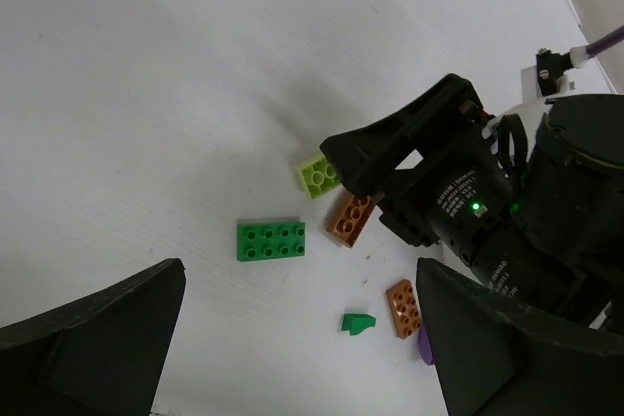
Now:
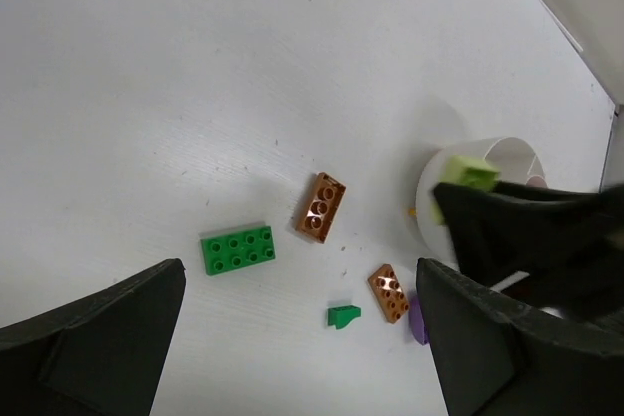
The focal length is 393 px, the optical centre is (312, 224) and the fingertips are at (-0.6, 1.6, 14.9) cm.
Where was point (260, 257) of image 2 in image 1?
[290, 252]
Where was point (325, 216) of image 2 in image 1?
[357, 222]
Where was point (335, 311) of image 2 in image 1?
[351, 317]
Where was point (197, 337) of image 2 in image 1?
[218, 321]
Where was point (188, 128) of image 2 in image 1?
[244, 115]
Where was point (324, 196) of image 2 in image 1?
[359, 202]
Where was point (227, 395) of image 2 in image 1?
[237, 383]
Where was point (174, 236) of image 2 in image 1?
[214, 218]
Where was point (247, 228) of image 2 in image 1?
[283, 221]
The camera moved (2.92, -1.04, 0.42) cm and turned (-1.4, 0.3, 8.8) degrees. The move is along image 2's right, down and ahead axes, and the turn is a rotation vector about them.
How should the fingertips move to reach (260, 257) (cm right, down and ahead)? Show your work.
Same point in image 1: (290, 252)
Lens distortion: small
Corrected for the turn = (290, 252) rotated by (1.4, -0.3, -8.8) degrees = (292, 246)
Shift in x = 292 - 260 = 32 px
Pixels from centre = 292 - 312 = -20 px
Depth = (focal length * move right - pixels from centre * move ahead) / shift = (393 * 2.92 - (-20) * 0.42) / 32 = (1147.56 - (-8.4)) / 32 = 1155.96 / 32 = 36.1 cm
Right of the camera = (x - centre x) * depth / focal length = (260 - 312) * 36.1 / 393 = -4.8 cm
Down from the camera = (y - centre y) * depth / focal length = (257 - 224) * 36.1 / 393 = 3.0 cm
From the fingertips = (right, down, depth) - fingertips = (-4.8, 3.0, 36.1) - (-0.6, 1.6, 14.9) = (-4.2, 1.4, 21.2) cm
Between the fingers? no
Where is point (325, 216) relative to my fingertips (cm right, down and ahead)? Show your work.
Same point in image 1: (357, 222)
Lens distortion: small
Corrected for the turn = (357, 222) rotated by (1.4, -0.3, -8.8) degrees = (353, 206)
Shift in x = 353 - 325 = 28 px
Pixels from centre = 353 - 312 = 41 px
Depth = (focal length * move right - pixels from centre * move ahead) / shift = (393 * 2.92 - 41 * 0.42) / 28 = (1147.56 - 17.22) / 28 = 1130.34 / 28 = 40.4 cm
Right of the camera = (x - centre x) * depth / focal length = (325 - 312) * 40.4 / 393 = 1.3 cm
Down from the camera = (y - centre y) * depth / focal length = (216 - 224) * 40.4 / 393 = -0.8 cm
From the fingertips = (right, down, depth) - fingertips = (1.3, -0.8, 40.4) - (-0.6, 1.6, 14.9) = (1.9, -2.4, 25.5) cm
Between the fingers? no
